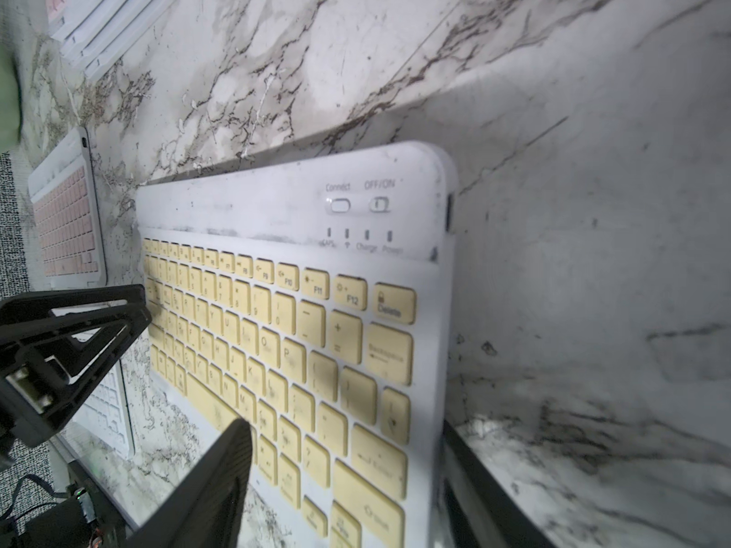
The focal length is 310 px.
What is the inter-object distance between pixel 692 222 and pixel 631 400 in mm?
44

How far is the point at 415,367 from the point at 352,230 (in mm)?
43

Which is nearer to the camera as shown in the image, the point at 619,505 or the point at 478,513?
the point at 478,513

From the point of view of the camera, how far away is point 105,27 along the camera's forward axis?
20.2cm

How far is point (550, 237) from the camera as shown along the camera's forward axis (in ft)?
0.301

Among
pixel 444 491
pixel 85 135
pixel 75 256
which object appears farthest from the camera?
pixel 75 256

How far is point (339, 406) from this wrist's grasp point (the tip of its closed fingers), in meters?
0.011

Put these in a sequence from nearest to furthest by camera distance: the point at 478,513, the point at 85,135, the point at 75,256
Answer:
the point at 478,513 < the point at 85,135 < the point at 75,256

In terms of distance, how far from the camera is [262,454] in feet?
0.443

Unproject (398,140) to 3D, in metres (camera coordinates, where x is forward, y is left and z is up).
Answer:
(0.113, -0.011, 0.046)

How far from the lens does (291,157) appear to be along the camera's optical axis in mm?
141

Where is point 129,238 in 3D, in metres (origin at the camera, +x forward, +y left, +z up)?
(0.252, 0.208, 0.029)

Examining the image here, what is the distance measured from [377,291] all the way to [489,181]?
0.155ft

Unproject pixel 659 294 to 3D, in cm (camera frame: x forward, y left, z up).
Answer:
(8.2, -7.2, -0.5)

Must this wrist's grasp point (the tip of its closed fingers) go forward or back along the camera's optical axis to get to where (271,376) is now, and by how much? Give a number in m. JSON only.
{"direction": "forward", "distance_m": 0.032}

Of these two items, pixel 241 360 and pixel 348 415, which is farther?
pixel 241 360

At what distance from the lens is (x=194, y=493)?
0.208 ft

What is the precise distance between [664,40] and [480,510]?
0.106 metres

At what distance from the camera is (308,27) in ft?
0.419

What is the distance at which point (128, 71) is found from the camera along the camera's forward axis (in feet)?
0.711

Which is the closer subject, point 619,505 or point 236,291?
point 619,505

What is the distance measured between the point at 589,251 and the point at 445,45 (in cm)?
7.3

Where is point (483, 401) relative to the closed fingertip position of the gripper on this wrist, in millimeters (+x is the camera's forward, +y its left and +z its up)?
(12, -47, 9)

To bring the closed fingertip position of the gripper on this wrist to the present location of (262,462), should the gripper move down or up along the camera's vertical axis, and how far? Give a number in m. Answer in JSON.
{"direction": "down", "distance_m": 0.030}

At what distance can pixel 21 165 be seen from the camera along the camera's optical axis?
44.6 centimetres

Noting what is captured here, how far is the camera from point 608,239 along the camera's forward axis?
0.279 feet

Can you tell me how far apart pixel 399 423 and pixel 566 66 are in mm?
102
